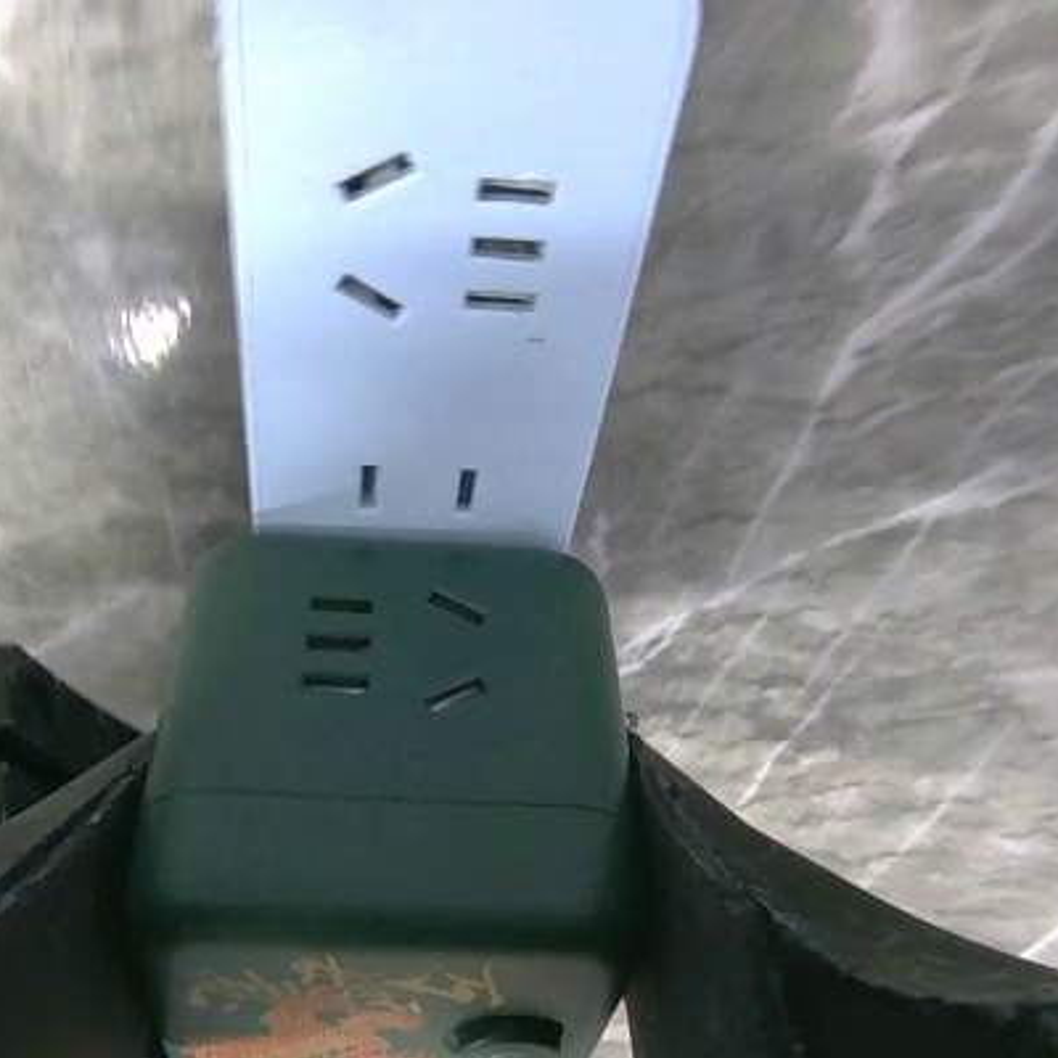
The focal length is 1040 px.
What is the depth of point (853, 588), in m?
0.186
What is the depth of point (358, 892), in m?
0.109
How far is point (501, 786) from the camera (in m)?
0.116
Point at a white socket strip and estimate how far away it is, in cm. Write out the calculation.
Pixel: (445, 165)
Endpoints: (236, 275), (636, 275)
Apparent span = 636 - 236 = 400 px
Real span ~ 4.3 cm
Distance from the camera = focal length * real span / apparent span = 1040 * 4.3 / 400 = 11.2 cm
